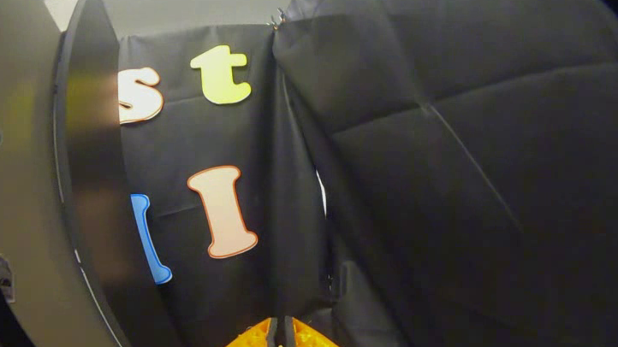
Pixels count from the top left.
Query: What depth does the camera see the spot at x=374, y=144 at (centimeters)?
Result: 52.2
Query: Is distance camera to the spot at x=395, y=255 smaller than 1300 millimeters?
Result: yes
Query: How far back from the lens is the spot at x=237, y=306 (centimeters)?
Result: 75.9
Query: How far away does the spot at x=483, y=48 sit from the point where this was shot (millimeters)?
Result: 265
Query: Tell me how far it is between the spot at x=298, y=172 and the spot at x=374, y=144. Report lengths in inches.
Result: 15.4
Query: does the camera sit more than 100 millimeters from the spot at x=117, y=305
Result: yes
